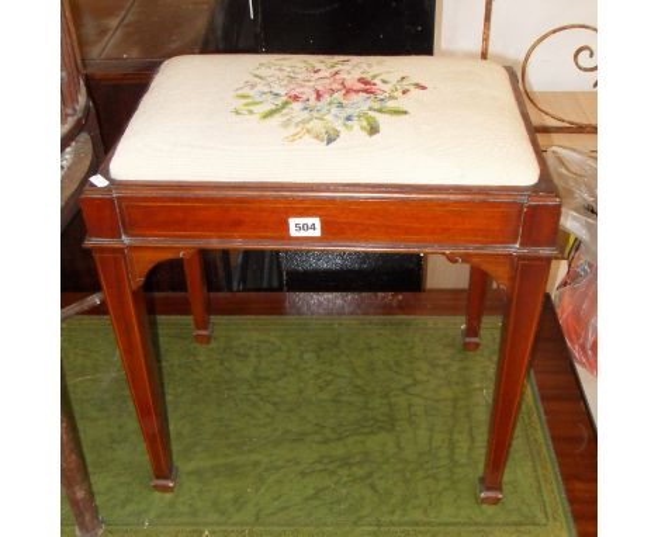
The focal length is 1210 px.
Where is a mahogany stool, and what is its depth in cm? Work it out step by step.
Position in the image: (325, 194)
Opposite edges: (85, 194), (557, 194)
Apparent size = 557 - 85 = 472 px
Real size ≈ 50.9 cm
Depth = focal length * real size / apparent size = 1210 * 50.9 / 472 = 130.5 cm
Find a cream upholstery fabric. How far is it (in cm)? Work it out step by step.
Position in the image: (329, 123)
Opposite edges: (131, 123), (523, 127)
Apparent size = sqrt((523 - 131)^2 + (127 - 123)^2) = 392 px
Real size ≈ 42.8 cm
Depth = focal length * real size / apparent size = 1210 * 42.8 / 392 = 132.1 cm
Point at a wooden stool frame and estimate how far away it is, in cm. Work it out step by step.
Position in the image: (346, 225)
Opposite edges: (97, 263), (549, 263)
Apparent size = 549 - 97 = 452 px
Real size ≈ 48.5 cm
Depth = focal length * real size / apparent size = 1210 * 48.5 / 452 = 129.8 cm
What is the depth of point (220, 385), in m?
1.735
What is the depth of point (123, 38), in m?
1.860
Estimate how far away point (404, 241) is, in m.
1.305
